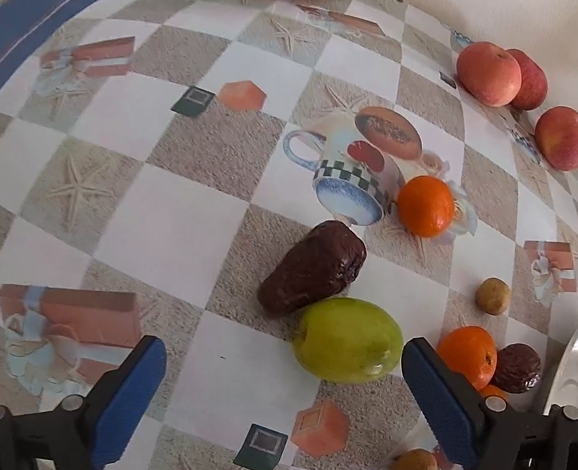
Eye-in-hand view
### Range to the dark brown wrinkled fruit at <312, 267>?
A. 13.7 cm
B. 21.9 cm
A

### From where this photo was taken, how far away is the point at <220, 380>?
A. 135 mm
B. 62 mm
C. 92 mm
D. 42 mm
A

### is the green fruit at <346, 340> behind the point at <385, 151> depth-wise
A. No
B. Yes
A

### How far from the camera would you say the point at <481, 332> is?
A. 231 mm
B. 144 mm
B

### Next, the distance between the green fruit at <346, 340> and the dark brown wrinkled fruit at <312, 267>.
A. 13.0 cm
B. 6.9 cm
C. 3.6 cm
C

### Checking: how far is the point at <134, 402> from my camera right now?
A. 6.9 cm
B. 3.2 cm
A

